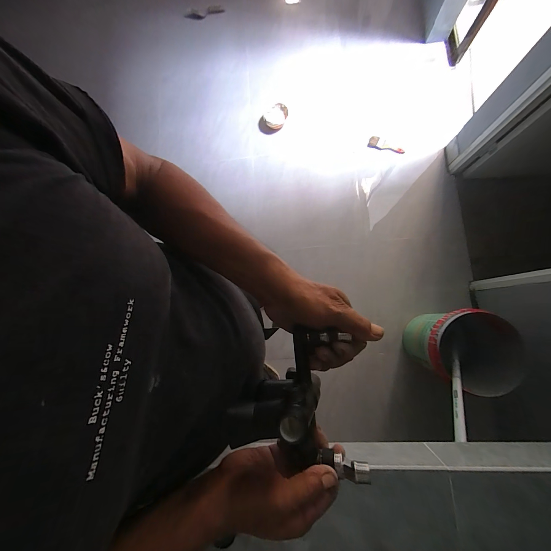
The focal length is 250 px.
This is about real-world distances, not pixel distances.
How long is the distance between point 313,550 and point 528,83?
1.56 meters

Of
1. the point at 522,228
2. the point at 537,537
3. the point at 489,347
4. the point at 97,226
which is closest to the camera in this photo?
the point at 97,226

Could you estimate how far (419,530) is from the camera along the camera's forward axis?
17.97 inches

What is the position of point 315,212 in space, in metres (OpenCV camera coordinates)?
(0.238, -0.374, 1.454)

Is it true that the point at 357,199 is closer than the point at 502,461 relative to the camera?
No

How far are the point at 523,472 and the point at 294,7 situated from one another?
2439mm

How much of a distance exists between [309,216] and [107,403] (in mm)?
1408

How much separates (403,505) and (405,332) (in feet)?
2.79

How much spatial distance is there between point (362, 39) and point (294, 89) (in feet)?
1.98

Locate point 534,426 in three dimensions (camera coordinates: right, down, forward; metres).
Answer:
(0.784, 0.458, 0.743)

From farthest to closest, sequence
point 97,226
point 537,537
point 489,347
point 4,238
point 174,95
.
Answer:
point 174,95, point 489,347, point 537,537, point 97,226, point 4,238

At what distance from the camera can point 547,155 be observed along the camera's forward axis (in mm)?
1132

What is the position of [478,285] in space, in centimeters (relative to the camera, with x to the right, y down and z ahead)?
(98.8, 4.9, 119.6)

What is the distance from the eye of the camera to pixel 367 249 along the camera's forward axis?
136.3cm

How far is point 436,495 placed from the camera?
0.46 meters

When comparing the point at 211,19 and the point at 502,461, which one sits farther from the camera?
the point at 211,19

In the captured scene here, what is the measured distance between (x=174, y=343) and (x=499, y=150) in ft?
5.31

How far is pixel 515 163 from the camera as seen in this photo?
1212 mm

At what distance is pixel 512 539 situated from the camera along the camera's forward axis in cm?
44.5

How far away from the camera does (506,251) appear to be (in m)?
1.35

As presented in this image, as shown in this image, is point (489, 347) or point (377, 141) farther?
point (377, 141)

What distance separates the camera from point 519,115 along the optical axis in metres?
0.99

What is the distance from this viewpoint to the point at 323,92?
154.5 cm
